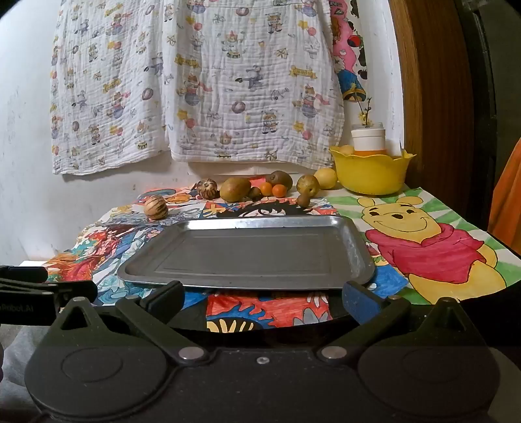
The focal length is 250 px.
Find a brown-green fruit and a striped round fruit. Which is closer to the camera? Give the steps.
Brown-green fruit: at (235, 189), depth ≈ 52.5 cm
Striped round fruit: at (155, 207), depth ≈ 46.1 cm
Comparison: 46.1 < 52.5
Answer: striped round fruit
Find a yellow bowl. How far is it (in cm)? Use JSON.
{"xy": [370, 174], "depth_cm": 45.7}
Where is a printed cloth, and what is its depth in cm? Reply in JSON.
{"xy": [195, 81], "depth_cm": 54.3}
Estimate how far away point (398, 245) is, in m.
0.27
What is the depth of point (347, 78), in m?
0.55
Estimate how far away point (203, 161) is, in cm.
59.9
